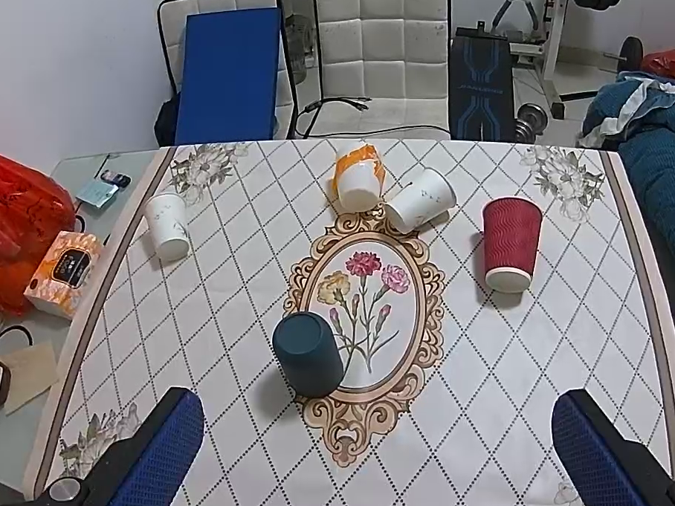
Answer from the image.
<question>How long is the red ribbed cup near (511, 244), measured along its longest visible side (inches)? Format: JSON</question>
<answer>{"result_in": 5.1}</answer>
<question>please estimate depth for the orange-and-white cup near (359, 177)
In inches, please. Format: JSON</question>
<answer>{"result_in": 26.0}</answer>
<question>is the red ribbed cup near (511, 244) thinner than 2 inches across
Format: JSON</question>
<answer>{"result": false}</answer>
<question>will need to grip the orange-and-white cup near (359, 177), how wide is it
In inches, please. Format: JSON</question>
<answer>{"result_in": 3.1}</answer>
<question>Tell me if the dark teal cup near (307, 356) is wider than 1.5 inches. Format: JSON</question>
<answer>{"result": true}</answer>
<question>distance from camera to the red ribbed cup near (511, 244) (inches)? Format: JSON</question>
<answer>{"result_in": 22.5}</answer>
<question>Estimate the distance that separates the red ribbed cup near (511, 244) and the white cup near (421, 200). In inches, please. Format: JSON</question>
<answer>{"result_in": 5.7}</answer>
